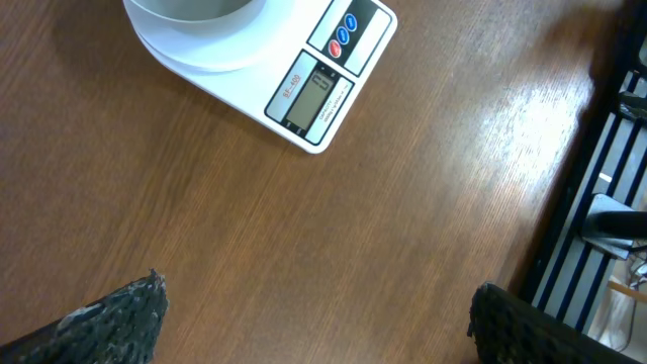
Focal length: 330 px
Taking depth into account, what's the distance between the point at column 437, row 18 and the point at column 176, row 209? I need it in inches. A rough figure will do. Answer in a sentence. The actual distance between the point at column 437, row 18 and the point at column 176, row 209 is close to 12 inches.
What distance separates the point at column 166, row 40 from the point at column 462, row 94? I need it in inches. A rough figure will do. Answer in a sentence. The straight-line distance between the point at column 166, row 40 and the point at column 462, row 94 is 11 inches.
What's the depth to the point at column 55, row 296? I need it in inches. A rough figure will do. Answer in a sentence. Along the camera's viewing axis, the point at column 55, row 296 is 11 inches out.
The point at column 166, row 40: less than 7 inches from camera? No
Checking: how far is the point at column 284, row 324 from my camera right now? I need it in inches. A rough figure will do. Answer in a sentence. The range from the camera to the point at column 284, row 324 is 11 inches.
